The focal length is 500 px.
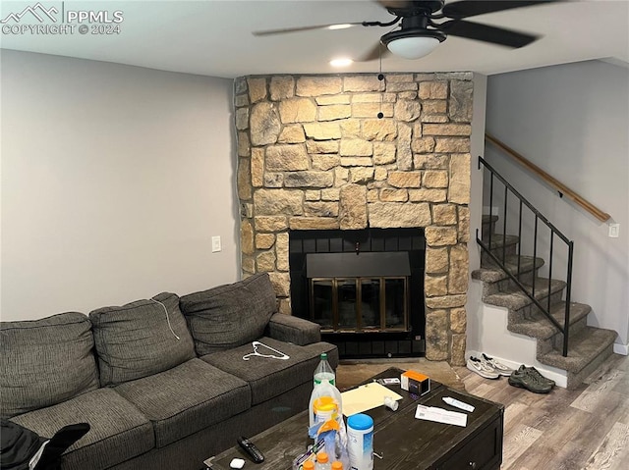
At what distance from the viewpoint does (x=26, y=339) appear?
8.30ft

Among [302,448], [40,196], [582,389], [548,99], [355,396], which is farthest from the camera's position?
[548,99]

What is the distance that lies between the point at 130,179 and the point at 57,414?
1.56 meters

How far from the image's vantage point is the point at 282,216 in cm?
382

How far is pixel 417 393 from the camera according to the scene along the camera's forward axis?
2.49 m

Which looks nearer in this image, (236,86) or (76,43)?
(76,43)

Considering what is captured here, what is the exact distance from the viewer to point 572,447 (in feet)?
9.54

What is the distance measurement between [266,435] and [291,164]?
210 cm

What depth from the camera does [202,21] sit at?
2268mm

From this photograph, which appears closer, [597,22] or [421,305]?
[597,22]

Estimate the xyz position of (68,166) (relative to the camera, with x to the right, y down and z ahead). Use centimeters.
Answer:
(-150, -42, 304)

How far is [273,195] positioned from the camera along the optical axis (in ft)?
12.5

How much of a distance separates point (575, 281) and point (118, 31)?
4.13 meters

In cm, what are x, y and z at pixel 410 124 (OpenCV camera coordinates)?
(72, -83, 374)

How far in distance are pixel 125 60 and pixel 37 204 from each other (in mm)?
1024

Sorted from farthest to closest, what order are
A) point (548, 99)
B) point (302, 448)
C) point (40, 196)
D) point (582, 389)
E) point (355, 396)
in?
point (548, 99) > point (582, 389) > point (40, 196) > point (355, 396) > point (302, 448)

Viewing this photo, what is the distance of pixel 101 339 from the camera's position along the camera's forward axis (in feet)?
9.21

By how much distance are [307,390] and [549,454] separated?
144 cm

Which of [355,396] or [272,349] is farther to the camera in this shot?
[272,349]

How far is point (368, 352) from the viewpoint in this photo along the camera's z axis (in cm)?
395

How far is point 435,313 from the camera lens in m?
3.93

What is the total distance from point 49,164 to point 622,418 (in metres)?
3.92

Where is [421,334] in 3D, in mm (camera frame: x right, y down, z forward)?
(850, 791, 3977)
